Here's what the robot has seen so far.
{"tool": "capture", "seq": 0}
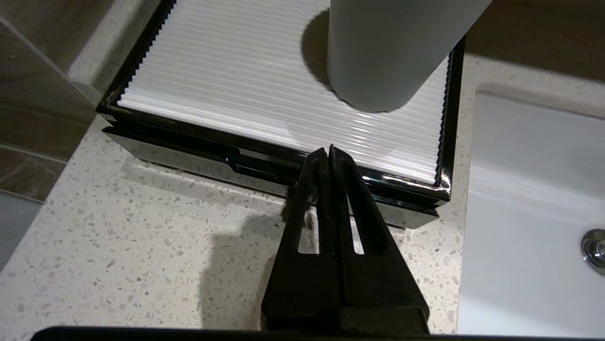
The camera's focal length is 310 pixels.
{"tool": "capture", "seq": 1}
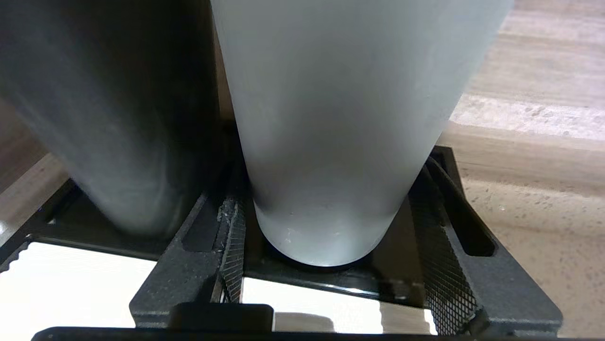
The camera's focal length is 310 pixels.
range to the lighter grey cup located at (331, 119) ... 6.9 cm
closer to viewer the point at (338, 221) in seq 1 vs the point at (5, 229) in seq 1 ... The point at (338, 221) in seq 1
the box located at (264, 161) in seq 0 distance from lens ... 18.2 cm
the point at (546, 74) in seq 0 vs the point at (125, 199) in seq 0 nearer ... The point at (125, 199) in seq 0
